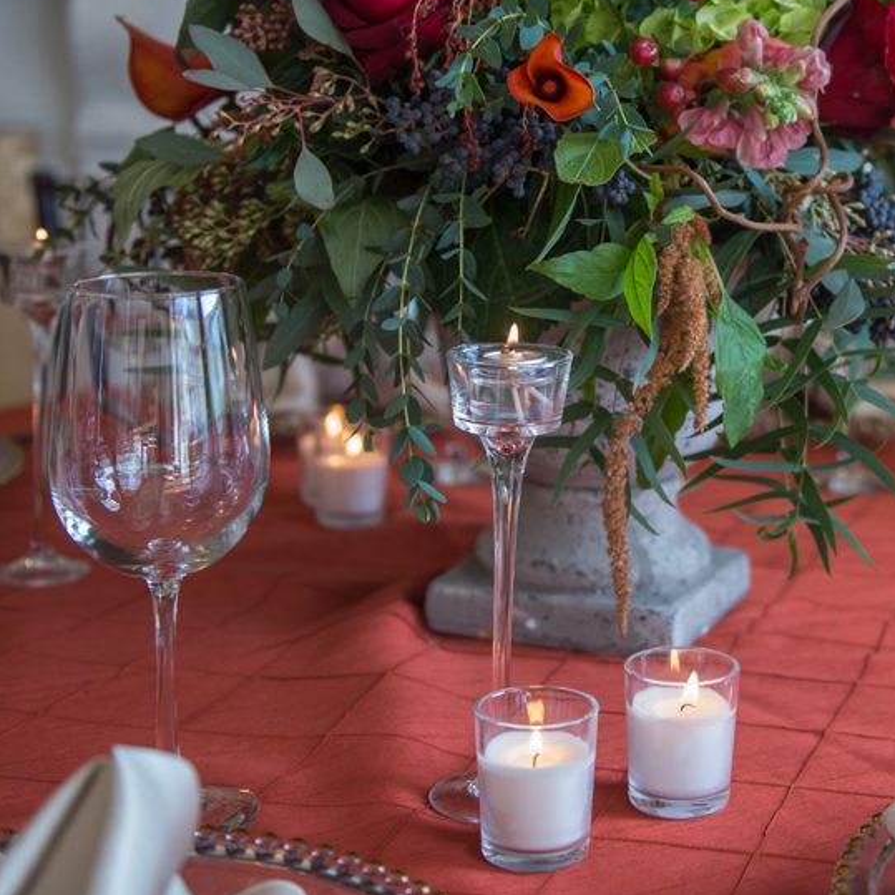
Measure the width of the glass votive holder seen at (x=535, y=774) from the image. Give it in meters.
I'd estimate 0.044 m.

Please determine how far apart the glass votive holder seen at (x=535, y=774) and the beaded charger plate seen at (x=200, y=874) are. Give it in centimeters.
Around 13.5 cm.

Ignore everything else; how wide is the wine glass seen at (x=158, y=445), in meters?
I'd say 0.085 m.

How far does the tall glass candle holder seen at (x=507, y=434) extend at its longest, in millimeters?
202 mm, roughly.

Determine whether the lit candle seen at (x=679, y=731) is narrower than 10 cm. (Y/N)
Y

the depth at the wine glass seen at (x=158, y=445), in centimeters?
93.4 cm or so.

